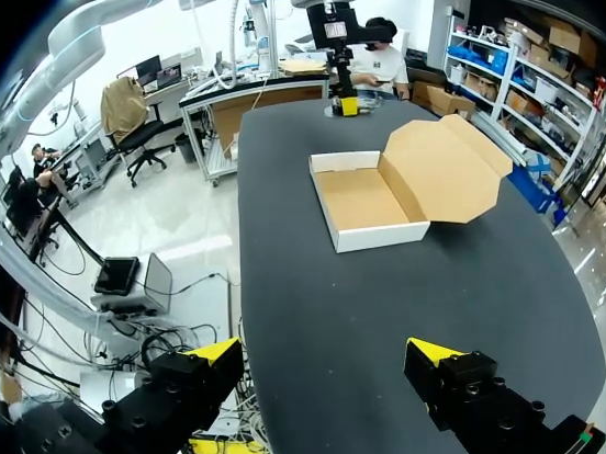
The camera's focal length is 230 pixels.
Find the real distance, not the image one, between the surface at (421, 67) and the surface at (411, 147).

Roughly 86.1 inches.

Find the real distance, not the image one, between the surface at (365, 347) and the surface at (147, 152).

Roughly 108.0 inches.

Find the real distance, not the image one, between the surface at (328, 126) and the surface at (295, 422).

Roughly 25.7 inches.

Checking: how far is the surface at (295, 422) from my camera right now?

Estimated at 7.1 inches.

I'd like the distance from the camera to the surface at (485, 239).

The surface at (485, 239) sits about 12.8 inches away.

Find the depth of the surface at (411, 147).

I'd say 15.2 inches.

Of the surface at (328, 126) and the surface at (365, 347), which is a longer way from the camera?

Farther: the surface at (328, 126)

